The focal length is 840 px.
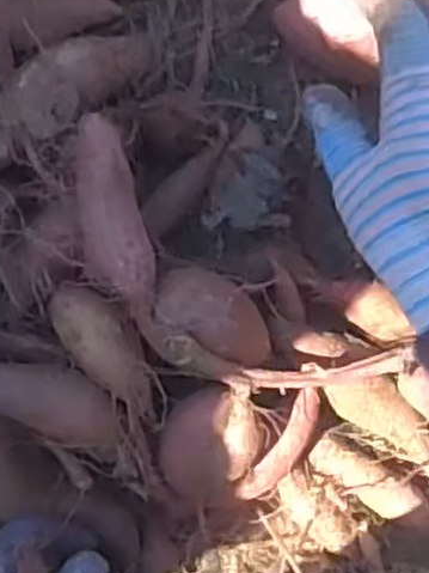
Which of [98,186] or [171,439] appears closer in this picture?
[98,186]

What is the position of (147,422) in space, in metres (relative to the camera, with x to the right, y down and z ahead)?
(-0.033, 0.068, 0.415)

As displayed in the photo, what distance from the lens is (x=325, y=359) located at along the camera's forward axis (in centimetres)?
44.1

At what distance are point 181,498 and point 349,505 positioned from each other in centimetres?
9.9

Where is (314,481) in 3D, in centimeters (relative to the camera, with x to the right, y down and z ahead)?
(5.7, 11.0, 46.6)

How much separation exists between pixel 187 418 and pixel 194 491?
4.6 centimetres

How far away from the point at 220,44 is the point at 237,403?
202 mm

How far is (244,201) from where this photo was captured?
0.439 metres

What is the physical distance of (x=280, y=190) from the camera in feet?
1.443

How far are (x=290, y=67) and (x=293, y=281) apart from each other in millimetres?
121

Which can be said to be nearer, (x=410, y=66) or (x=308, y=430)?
(x=410, y=66)

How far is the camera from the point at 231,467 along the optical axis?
0.420 meters

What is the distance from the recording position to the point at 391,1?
1.202 feet

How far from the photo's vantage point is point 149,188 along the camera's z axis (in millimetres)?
462

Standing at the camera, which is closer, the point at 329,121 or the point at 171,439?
the point at 329,121

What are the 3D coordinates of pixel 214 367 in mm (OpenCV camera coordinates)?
(0, 38, 395)

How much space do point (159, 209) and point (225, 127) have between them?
57 mm

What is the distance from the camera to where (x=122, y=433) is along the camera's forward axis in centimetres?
41.2

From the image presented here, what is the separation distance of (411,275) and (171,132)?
0.526 ft

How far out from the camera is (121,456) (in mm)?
413

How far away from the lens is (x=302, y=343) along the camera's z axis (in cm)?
44.6
